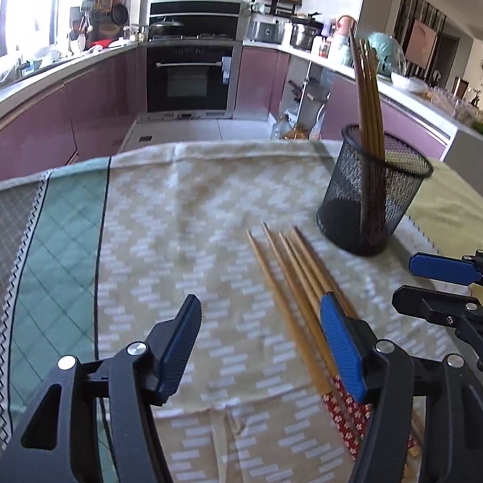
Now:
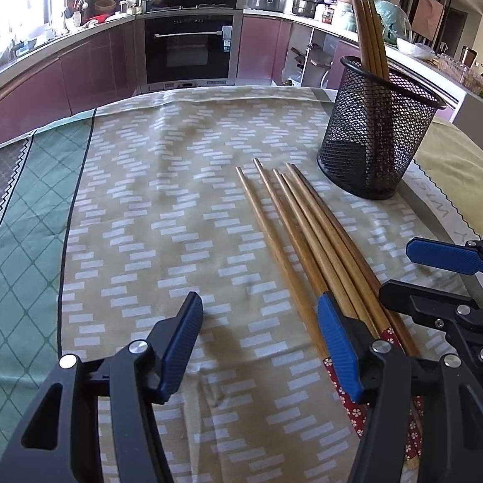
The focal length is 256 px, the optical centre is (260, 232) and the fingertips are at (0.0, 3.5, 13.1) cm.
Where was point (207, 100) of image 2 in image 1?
[216, 157]
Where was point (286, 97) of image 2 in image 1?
[288, 152]
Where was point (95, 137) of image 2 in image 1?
[112, 189]
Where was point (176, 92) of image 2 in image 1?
[187, 146]
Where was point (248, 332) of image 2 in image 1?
[262, 376]
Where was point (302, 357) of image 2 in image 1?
[305, 394]
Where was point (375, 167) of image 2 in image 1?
[368, 225]
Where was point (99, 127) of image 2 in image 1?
[114, 179]
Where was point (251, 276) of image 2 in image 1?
[264, 330]
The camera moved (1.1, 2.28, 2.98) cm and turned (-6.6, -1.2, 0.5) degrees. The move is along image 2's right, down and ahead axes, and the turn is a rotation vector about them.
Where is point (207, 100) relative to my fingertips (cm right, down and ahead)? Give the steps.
Match in image 1: (216, 157)
Lens distortion: too large to triangulate
Depth by eye ≈ 24.7 cm
Right of the camera ≈ -5.8 cm
Down from the camera ≈ -14.4 cm
Offset = (right, down, depth) - fingertips = (-5.8, -14.4, 24.7) - (0.0, 3.5, 13.1) = (-5.8, -17.9, 11.6) cm
Would closing now pinch that exact spot? no
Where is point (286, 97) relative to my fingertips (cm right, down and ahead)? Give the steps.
Match in image 1: (288, 152)
Lens distortion: too large to triangulate
Depth by eye ≈ 27.4 cm
Right of the camera ≈ 3.1 cm
Down from the camera ≈ -16.2 cm
Offset = (right, down, depth) - fingertips = (3.1, -16.2, 27.4) - (0.0, 3.5, 13.1) = (3.1, -19.7, 14.3) cm
Would closing now pinch that exact spot? no
